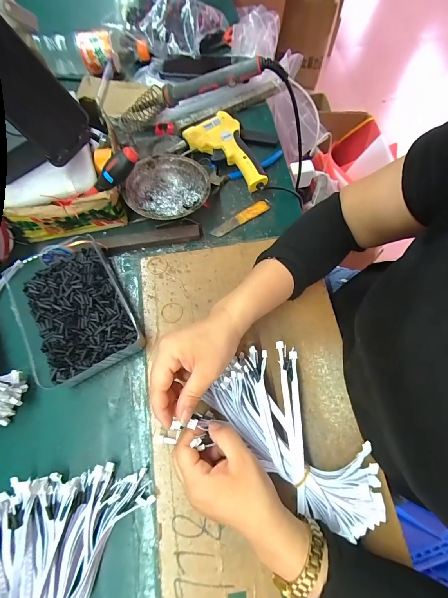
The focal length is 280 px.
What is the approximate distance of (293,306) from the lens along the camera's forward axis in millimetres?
387

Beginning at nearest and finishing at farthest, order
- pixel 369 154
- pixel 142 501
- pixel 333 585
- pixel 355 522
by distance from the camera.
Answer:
pixel 333 585
pixel 355 522
pixel 142 501
pixel 369 154

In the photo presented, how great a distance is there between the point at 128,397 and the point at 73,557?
161mm

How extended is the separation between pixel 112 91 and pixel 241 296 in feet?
1.680

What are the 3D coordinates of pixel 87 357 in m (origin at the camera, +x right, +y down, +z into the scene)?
(-0.172, 0.073, 0.350)

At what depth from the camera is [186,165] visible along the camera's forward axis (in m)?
0.450

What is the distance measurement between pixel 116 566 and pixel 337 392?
31.0cm

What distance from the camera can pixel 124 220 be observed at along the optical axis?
436 mm

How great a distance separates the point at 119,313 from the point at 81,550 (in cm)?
25.5

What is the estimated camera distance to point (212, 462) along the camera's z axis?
0.303 m

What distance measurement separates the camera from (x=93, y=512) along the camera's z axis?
0.300 meters

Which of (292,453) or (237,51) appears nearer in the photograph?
(292,453)

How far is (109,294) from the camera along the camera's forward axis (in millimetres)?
375

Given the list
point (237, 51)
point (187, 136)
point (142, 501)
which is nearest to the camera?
point (142, 501)

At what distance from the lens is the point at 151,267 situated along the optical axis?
0.414m

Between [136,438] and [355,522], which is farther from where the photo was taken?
[136,438]

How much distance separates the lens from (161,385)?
0.856ft

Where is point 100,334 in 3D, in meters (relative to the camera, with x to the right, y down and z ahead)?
(-0.162, 0.046, 0.367)

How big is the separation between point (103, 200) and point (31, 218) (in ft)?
0.331

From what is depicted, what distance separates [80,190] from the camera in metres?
0.381

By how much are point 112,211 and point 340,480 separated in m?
0.442

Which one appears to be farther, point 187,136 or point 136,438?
point 187,136

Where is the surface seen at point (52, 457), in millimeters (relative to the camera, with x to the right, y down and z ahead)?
(-206, 190, 334)
